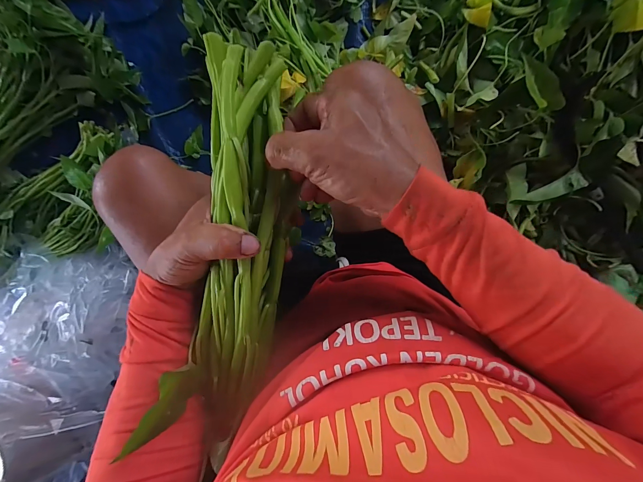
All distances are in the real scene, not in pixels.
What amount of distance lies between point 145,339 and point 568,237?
81.0cm

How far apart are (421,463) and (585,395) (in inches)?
5.56

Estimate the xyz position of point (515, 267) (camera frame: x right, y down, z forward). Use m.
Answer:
(0.139, 0.019, 0.222)

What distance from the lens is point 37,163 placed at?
84.2 centimetres

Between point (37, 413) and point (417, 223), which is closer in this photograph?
point (417, 223)

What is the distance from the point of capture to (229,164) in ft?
0.869

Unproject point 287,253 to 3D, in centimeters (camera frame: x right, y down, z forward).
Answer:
(-3.5, 1.3, 31.3)

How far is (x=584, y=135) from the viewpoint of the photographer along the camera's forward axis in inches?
21.64

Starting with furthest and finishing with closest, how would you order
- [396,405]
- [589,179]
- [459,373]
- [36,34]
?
1. [36,34]
2. [589,179]
3. [459,373]
4. [396,405]

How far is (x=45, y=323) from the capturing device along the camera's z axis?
70.2 cm

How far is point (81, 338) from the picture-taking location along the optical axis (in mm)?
655

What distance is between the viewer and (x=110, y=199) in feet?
1.139

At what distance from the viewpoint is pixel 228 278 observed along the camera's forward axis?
289 mm

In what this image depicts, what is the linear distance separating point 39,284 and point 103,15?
66.5cm

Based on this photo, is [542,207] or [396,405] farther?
[542,207]

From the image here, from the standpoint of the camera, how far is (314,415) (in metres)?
0.229

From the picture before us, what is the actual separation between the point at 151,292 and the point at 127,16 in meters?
0.829

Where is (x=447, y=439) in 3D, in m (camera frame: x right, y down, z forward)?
(0.073, 0.115, 0.180)

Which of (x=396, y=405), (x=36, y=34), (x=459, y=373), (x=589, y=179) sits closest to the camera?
(x=396, y=405)

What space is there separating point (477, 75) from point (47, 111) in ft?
3.249

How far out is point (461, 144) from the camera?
685 mm

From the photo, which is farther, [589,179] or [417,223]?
[589,179]

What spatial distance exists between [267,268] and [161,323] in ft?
0.379
